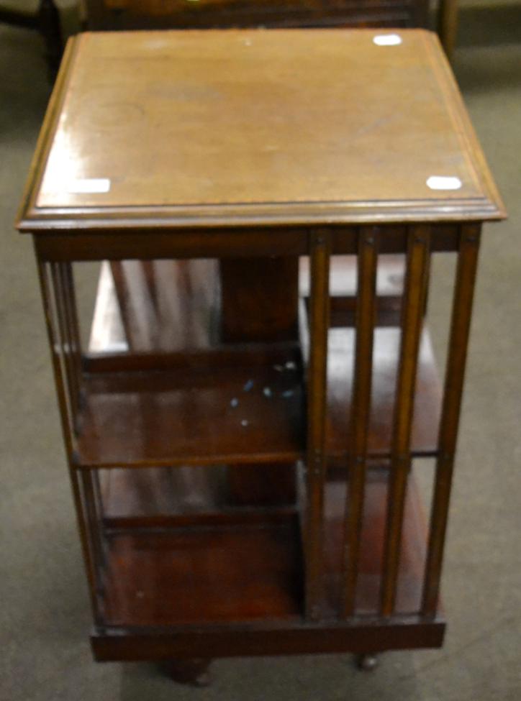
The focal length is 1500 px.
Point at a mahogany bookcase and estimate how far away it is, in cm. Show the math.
Pixel: (255, 331)
Edges: (255, 34), (260, 651)
Size in the image = √((260 − 255)² + (651 − 34)²) = 617 px
True size ≈ 74.3 cm
Depth = focal length × true size / size in the image = 1500 × 74.3 / 617 = 180.6 cm
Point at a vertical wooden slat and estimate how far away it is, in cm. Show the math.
Pixel: (450, 408)
Edges: (427, 612), (470, 224)
Size in the image = √((470 − 427)² + (612 − 224)²) = 390 px
True size ≈ 44.5 cm
Depth = focal length × true size / size in the image = 1500 × 44.5 / 390 = 171.2 cm
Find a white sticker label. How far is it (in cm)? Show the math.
Pixel: (88, 185)
Edges: (67, 186), (109, 184)
Size in the image = √((109 − 67)² + (186 − 184)²) = 42 px
True size ≈ 4.5 cm
Depth = focal length × true size / size in the image = 1500 × 4.5 / 42 = 160.7 cm
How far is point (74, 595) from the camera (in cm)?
222.1
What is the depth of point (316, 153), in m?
1.65
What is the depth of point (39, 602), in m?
2.21
